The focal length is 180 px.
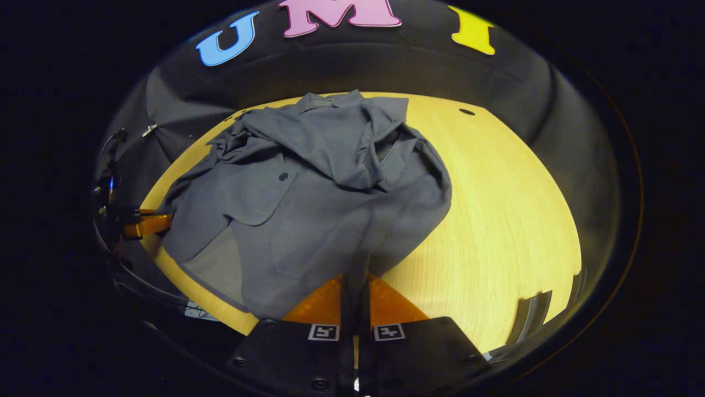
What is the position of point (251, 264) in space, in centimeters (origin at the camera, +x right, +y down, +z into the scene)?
(-10.2, 6.9, 14.7)

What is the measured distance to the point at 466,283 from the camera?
120 mm

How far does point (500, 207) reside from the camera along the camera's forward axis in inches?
6.52

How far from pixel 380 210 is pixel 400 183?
0.173 ft

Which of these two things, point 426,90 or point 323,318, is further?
point 426,90

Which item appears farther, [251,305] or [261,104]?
[261,104]

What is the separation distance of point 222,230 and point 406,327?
22.0 centimetres

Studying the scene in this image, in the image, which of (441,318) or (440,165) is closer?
(441,318)

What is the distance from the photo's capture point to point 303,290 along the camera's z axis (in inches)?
5.08

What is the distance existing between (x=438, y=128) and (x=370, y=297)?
0.367m

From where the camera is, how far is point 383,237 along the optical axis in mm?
153

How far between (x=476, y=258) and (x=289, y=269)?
0.176 meters

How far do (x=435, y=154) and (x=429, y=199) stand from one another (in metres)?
0.073

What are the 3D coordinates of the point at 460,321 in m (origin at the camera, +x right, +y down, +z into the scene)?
(0.094, 0.117, 0.098)

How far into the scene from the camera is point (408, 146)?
0.213 meters

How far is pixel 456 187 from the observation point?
0.638 feet

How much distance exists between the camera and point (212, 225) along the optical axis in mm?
176

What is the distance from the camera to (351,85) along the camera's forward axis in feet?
1.624

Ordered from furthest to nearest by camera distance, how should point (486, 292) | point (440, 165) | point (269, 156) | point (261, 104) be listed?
1. point (261, 104)
2. point (269, 156)
3. point (440, 165)
4. point (486, 292)

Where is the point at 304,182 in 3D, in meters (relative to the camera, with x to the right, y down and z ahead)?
(-0.058, -0.029, 0.205)

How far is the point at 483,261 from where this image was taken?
0.129m

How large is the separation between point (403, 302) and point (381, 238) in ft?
0.231

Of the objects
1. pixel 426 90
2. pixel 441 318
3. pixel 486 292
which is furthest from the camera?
pixel 426 90
